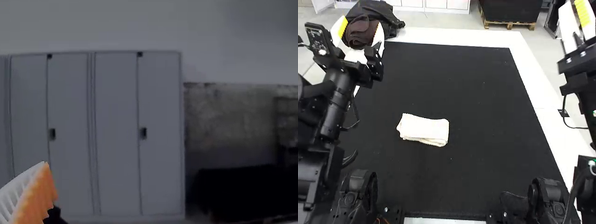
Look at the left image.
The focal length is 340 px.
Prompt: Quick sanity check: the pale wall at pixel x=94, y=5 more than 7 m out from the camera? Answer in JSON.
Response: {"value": false}

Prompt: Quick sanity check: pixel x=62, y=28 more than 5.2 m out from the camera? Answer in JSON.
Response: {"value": false}

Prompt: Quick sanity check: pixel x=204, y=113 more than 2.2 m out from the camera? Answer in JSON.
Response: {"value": true}

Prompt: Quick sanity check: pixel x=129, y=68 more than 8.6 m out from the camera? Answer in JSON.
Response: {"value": false}

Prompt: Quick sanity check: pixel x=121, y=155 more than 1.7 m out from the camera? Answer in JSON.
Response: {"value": true}

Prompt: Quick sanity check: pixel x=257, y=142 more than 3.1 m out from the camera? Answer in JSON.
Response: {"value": true}

